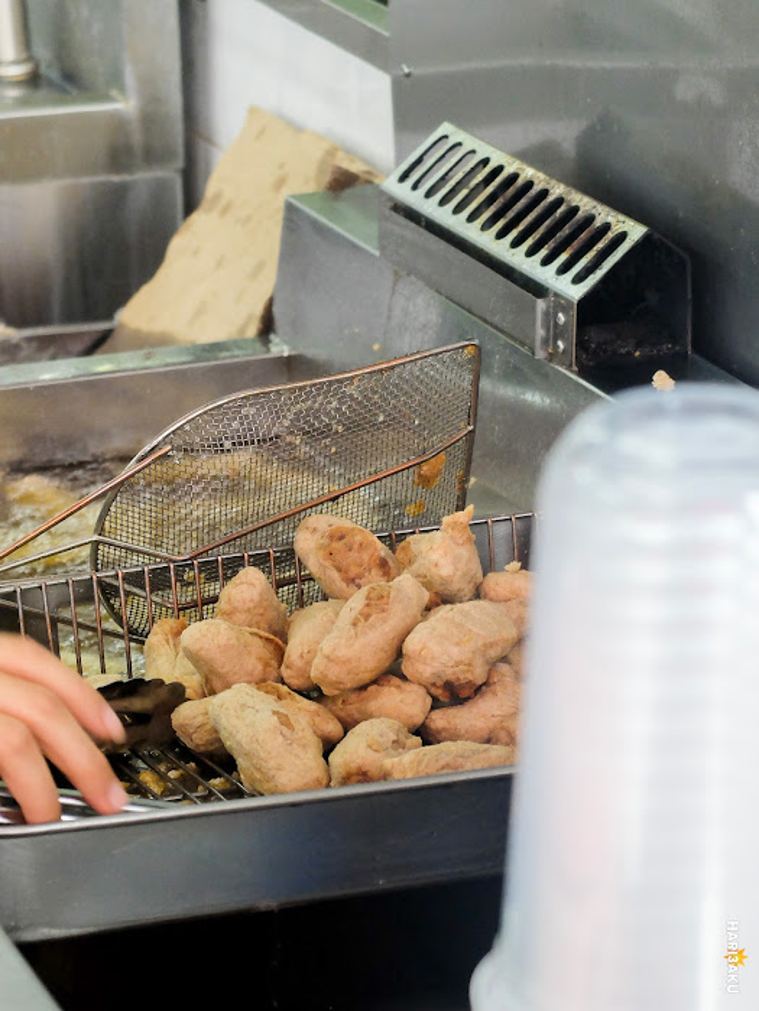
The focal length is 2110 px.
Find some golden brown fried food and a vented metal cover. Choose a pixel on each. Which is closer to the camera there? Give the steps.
Golden brown fried food: pixel (447, 758), depth ~ 122.6 cm
Vented metal cover: pixel (535, 256), depth ~ 161.2 cm
Comparison: 122.6 < 161.2
Closer to the camera: golden brown fried food
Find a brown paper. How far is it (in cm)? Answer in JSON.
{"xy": [234, 239], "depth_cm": 230.7}
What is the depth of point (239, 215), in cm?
233.0
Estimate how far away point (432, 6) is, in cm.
185.7
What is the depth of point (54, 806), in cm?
112.0
